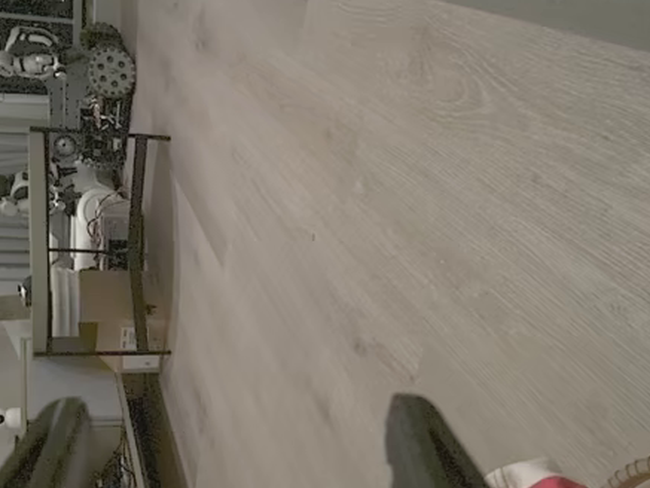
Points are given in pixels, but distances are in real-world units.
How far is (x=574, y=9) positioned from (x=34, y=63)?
3.35m

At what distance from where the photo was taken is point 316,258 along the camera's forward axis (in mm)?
1295

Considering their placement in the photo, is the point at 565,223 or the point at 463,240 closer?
the point at 565,223

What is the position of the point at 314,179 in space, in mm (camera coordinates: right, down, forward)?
(-19, -109, 1297)

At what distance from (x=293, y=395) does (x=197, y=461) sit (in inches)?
35.86

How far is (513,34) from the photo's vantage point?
787 mm

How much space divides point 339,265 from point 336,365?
16.1cm

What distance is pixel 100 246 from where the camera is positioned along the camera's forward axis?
9.770ft

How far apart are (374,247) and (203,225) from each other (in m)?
1.08

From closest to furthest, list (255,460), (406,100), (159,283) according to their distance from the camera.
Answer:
(406,100)
(255,460)
(159,283)

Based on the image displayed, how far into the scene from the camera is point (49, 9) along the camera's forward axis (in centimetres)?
382.4

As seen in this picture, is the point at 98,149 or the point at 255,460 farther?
the point at 98,149

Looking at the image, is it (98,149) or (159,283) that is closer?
(159,283)

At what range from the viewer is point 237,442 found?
5.748 feet

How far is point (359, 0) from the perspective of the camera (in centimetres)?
113.7

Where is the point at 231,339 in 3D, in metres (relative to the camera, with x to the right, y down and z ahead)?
(-0.229, 0.237, 1.801)

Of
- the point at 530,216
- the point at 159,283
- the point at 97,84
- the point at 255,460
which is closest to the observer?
the point at 530,216

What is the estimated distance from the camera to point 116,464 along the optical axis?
2.39 m

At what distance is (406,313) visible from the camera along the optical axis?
98.9cm

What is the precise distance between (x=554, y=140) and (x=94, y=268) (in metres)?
2.21

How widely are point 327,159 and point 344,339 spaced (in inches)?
11.73

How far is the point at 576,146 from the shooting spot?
70.5 centimetres

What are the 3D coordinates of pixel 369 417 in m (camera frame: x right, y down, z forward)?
(0.065, 0.255, 1.090)
